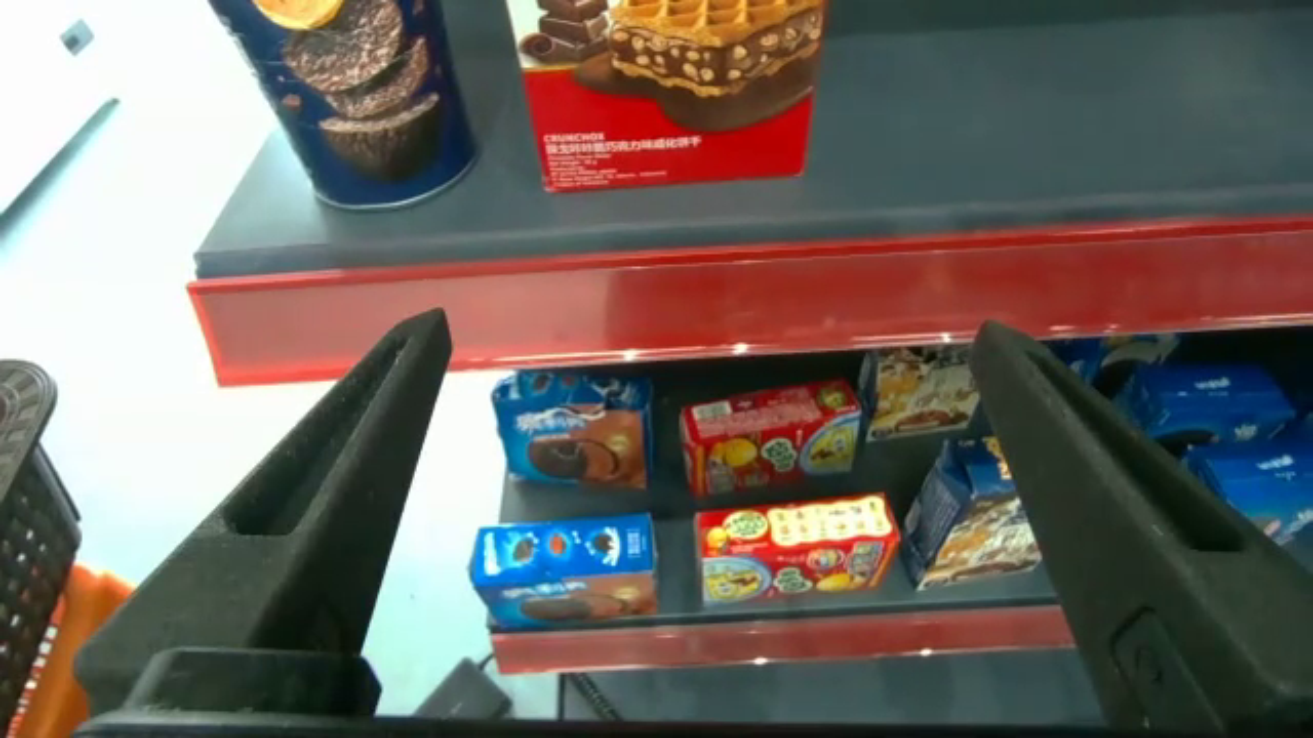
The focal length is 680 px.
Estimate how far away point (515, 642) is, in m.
0.556
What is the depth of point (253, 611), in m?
0.071
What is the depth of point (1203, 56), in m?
0.296
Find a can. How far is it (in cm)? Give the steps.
Pixel: (349, 58)
Opposite edges: (276, 110), (449, 67)
Span in the image = sqrt((449 - 276)^2 + (110 - 67)^2) = 178 px
True span: about 6.0 cm
Distance = focal length * true span / span in the image = 680 * 6.0 / 178 = 22.9 cm
